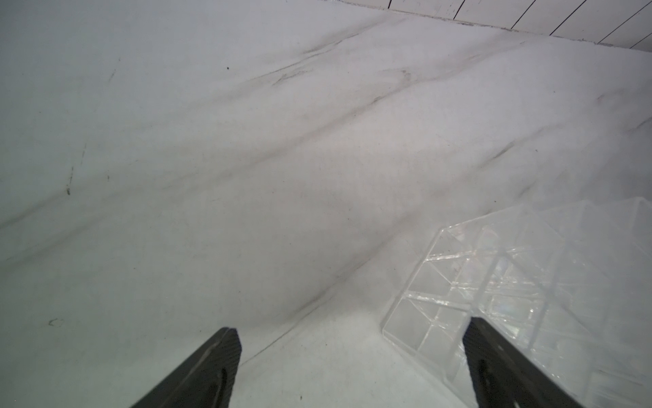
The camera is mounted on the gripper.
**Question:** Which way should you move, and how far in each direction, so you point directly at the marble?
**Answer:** Left 61mm, up 48mm.

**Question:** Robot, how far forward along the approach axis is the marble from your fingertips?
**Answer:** 87mm.

